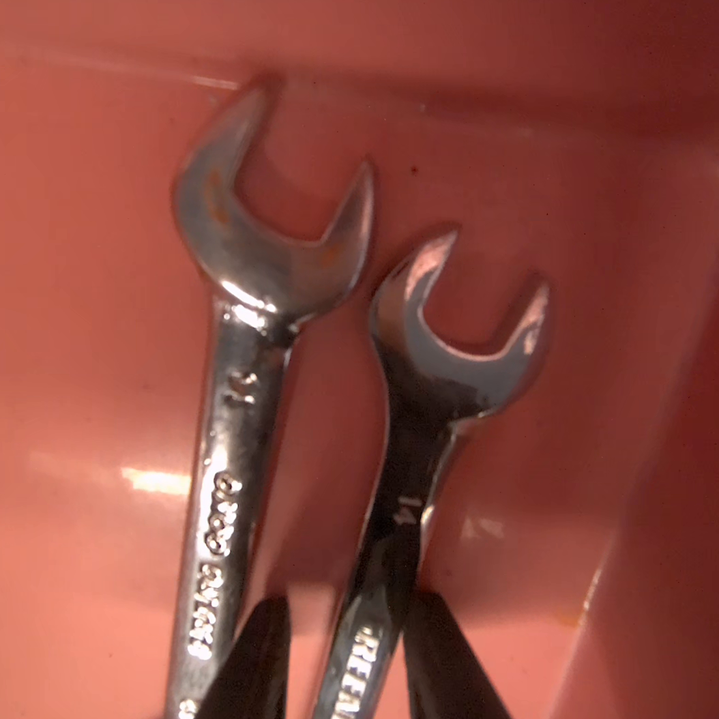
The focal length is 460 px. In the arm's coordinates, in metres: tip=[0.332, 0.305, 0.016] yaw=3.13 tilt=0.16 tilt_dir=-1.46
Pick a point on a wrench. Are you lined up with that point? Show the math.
Wrench: at (393, 527)
Where the gripper would land: (331, 639)
Error right in the image ≈ 0.012 m
Error up in the image ≈ 0.028 m
Image right, in the arm's axes = (cos(yaw), sin(yaw)) = (cos(3.13), sin(3.13)) = (-1.000, 0.012)
Image up, in the arm's axes = (-sin(yaw), cos(yaw)) = (-0.012, -1.000)
Move = error right × image right + error up × image up = 0.012 × (-1.000, 0.012) + 0.028 × (-0.012, -1.000) = (-0.012, -0.028) m
Goal = tip + move = (0.332, 0.305) + (-0.012, -0.028) = (0.320, 0.277) m
Distance to move = √((-0.012)² + (-0.028)²) = 0.030 m
Lined up (within 0.02 m)? 0.030 ≥ 0.02, so no
